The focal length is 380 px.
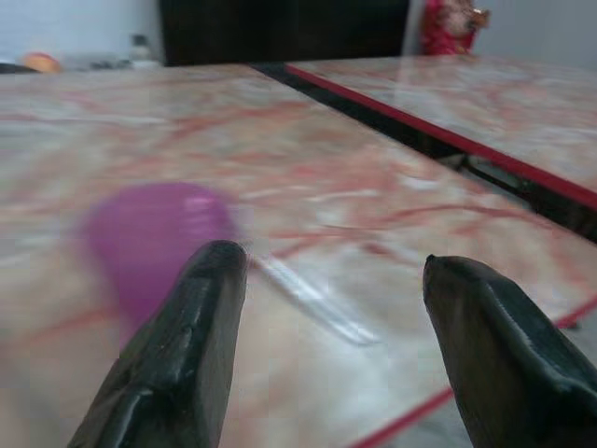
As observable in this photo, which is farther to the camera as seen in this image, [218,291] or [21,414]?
[21,414]

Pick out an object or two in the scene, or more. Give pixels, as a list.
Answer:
- cup [154,237]

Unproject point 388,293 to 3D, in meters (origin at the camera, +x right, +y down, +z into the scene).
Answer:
(0.065, 0.050, 0.269)

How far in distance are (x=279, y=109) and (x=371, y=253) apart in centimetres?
39.7

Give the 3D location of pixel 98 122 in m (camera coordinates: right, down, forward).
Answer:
(-0.285, -0.145, 0.539)

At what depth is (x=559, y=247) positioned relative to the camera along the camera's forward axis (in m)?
0.328

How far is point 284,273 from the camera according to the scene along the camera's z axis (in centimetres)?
28.1

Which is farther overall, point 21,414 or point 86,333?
point 86,333

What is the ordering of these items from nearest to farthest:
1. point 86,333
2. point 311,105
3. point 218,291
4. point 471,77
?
point 218,291 < point 86,333 < point 311,105 < point 471,77

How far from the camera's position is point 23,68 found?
1039 mm

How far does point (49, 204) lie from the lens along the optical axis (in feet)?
1.140

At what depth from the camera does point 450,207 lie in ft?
1.244

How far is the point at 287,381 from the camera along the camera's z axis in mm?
208

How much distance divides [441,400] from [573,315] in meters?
0.133

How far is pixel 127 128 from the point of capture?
525mm

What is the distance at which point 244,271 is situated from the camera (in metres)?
0.100

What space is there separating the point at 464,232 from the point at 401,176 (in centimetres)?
11.6

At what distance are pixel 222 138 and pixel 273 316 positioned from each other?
0.326 m
